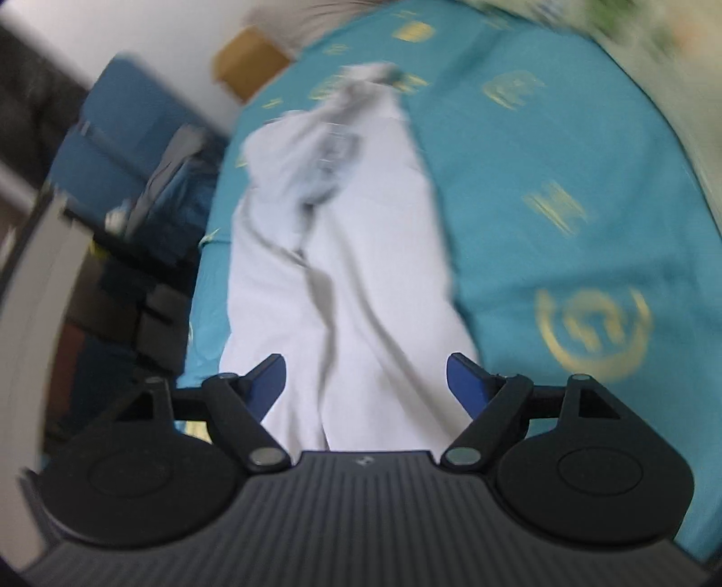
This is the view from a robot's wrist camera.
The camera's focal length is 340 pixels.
Prompt: How much larger is the depth of the spot at pixel (205, 79) than that of the spot at pixel (347, 143)?
Response: 62.8 cm.

Prompt: Is the spot at pixel (451, 299) farther from the camera than the spot at pixel (203, 327), or is it the other way around?
Response: The spot at pixel (203, 327).

Prompt: What's the z-distance of the spot at pixel (303, 274) from the camera?
Response: 30.1 cm.

Prompt: How far back from the lens is the spot at pixel (414, 381)?
Response: 20.2 cm.

Prompt: For this image, is the spot at pixel (242, 369) less than 10 cm away from the camera? Write 1 for yes and 0 for no.
Response: 0

